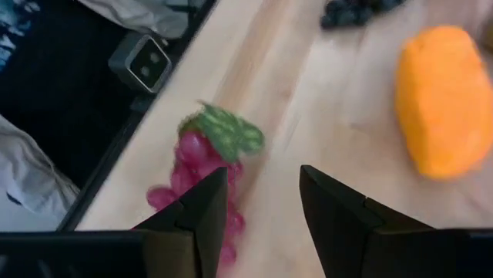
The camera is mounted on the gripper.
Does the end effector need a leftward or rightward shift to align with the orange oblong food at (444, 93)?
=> Right!
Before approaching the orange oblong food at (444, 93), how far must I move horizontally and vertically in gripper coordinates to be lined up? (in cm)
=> Shift 11.3 centimeters right and 2.7 centimeters up.
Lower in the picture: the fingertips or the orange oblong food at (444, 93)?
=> The fingertips are lower in the picture.
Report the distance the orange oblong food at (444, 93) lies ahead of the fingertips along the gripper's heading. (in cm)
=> 5.9 centimeters or so.
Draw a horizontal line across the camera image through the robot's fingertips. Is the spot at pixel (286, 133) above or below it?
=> In the camera image, the spot at pixel (286, 133) is above the robot's fingertips.
